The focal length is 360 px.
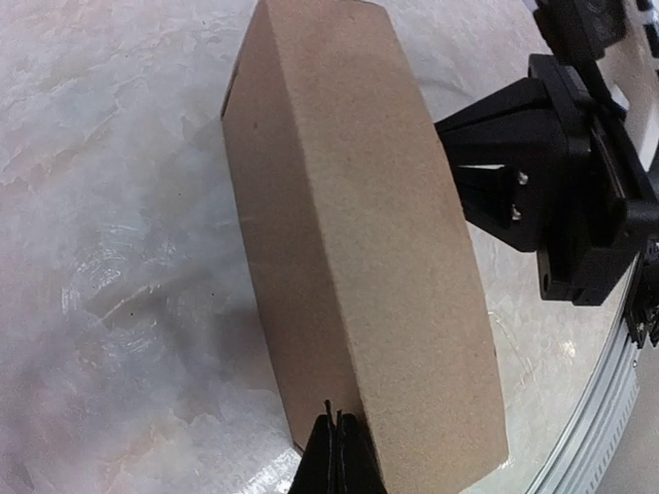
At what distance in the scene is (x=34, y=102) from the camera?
14.2 centimetres

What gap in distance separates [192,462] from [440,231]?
0.15 meters

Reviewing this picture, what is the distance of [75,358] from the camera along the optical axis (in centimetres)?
13.3

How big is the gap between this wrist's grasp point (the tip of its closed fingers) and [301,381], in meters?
0.04

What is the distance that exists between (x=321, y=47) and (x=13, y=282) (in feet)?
0.56

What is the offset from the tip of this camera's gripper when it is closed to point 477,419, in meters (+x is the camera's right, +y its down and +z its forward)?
(0.043, 0.001, 0.001)

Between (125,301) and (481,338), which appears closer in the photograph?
(481,338)

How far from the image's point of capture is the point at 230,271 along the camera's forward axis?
0.565 feet

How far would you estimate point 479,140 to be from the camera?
0.12m

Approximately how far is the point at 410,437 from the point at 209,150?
6.36 inches

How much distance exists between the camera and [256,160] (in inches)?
5.30

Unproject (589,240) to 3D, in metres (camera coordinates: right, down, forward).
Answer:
(0.085, -0.002, 0.099)

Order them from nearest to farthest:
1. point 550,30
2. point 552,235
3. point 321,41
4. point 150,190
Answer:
point 550,30
point 321,41
point 552,235
point 150,190

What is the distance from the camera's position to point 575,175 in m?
0.10

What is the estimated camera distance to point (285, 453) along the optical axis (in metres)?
0.16

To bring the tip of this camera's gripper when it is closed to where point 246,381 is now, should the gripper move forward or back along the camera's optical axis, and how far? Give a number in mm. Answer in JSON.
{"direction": "forward", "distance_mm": 70}

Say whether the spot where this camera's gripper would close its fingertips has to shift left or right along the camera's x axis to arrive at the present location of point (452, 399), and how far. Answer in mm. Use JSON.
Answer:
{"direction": "right", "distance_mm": 34}

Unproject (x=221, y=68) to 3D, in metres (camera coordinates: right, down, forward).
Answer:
(-0.065, -0.106, 0.192)

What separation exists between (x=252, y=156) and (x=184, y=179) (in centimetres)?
5.5

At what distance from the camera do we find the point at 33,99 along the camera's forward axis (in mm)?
142

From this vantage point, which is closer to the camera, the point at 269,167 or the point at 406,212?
the point at 406,212

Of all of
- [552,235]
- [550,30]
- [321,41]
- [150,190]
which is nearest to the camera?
[550,30]

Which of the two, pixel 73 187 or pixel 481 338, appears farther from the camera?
pixel 73 187

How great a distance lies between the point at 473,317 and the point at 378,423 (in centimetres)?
4.2

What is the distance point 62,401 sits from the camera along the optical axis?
0.12 meters

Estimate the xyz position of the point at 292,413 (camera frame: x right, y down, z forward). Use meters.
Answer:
(-0.017, 0.075, 0.153)

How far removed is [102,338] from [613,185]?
0.687ft
